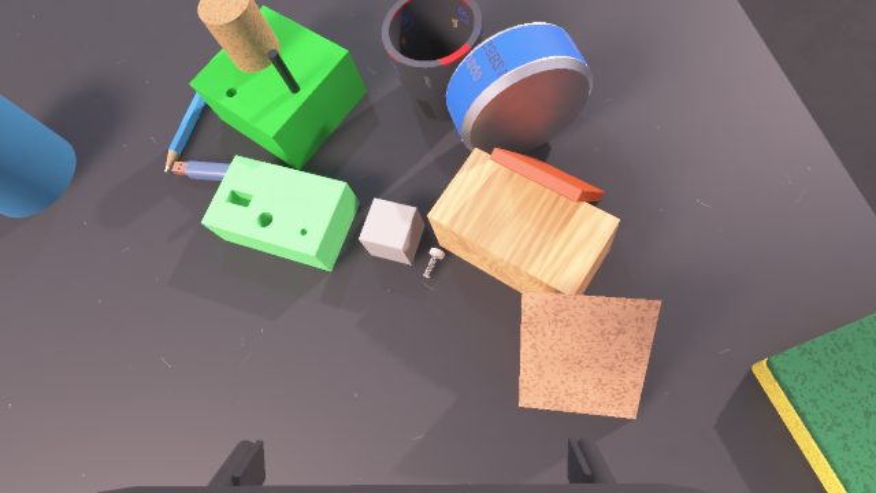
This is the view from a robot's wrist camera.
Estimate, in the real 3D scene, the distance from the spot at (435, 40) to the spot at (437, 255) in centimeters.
15.5 centimeters.

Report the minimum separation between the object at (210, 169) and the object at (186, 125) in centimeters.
0.5 centimeters.

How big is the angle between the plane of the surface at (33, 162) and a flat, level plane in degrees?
89 degrees.

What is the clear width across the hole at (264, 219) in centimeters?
1.1 centimeters.

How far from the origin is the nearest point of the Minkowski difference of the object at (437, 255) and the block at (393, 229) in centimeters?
1.0 centimeters.

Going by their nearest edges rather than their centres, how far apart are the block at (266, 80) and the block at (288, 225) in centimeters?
1.2 centimeters.

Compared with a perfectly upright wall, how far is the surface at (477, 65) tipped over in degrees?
58 degrees.

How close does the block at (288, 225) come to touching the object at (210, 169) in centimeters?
1.1 centimeters.

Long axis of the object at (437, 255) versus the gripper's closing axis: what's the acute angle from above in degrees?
65 degrees.

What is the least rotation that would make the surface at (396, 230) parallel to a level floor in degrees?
0 degrees.

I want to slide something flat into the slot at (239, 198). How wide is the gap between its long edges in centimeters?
0.9 centimeters.

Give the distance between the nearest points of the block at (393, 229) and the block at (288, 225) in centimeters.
2.1 centimeters.

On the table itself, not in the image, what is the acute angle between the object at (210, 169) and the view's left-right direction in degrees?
9 degrees.

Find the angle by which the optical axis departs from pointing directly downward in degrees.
23 degrees.

